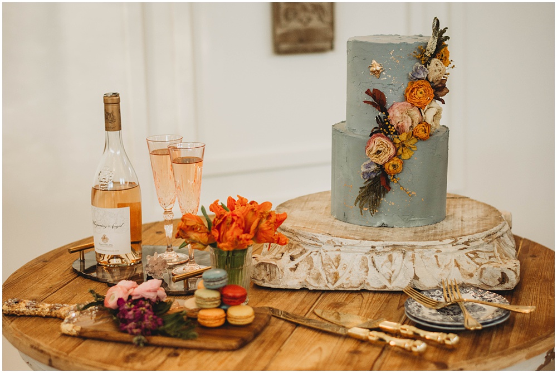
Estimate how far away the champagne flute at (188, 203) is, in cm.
133.7
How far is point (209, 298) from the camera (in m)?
1.14
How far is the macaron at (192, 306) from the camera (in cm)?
117.7
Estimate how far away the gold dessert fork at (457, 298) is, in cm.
117.4
